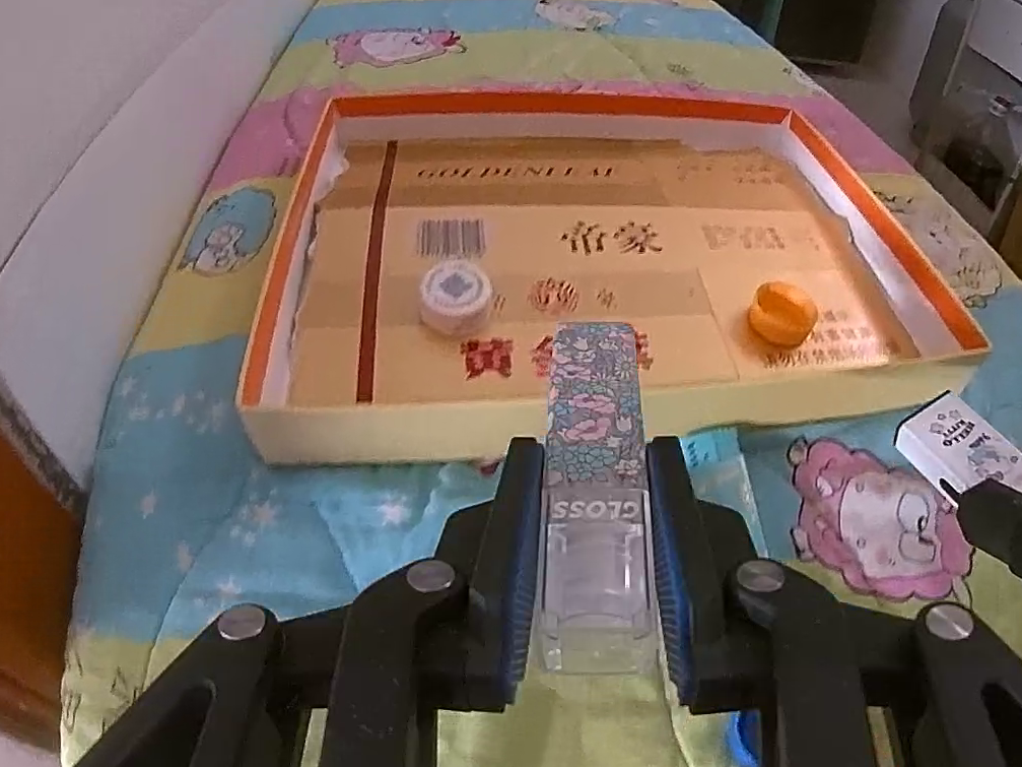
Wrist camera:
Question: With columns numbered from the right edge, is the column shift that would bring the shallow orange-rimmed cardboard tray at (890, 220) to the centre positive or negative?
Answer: positive

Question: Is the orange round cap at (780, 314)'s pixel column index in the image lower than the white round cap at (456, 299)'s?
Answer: no

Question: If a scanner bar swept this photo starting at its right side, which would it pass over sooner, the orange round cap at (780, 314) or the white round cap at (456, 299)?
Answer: the orange round cap

